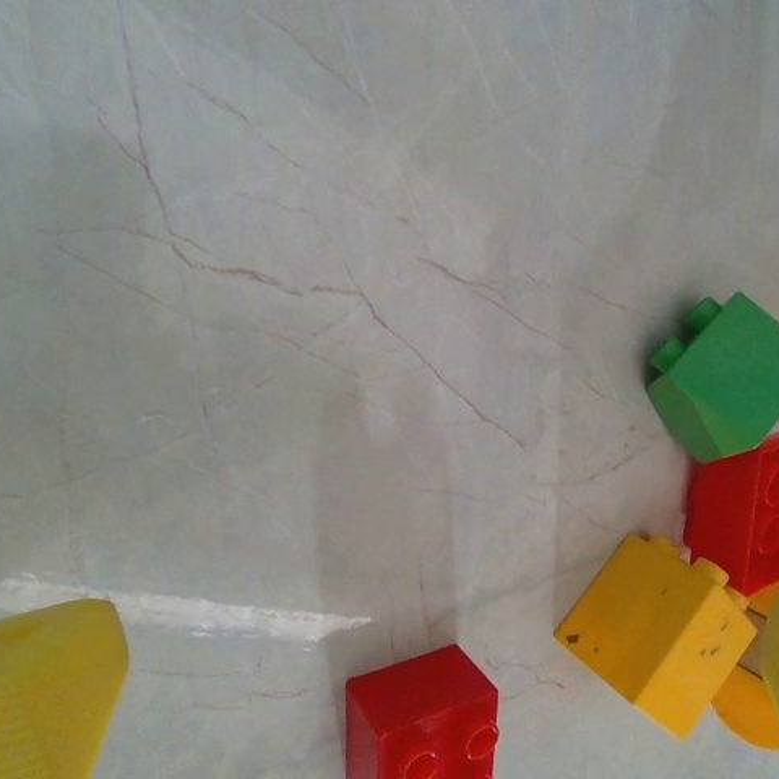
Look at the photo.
If the red lego near (422,713) were nudged slightly leftward in the image, would it get farther sideways from the green brick near (729,380)?
=> Yes
Cropping away the half of the image with the green brick near (729,380), which half would be kept, right or left?
=> Left
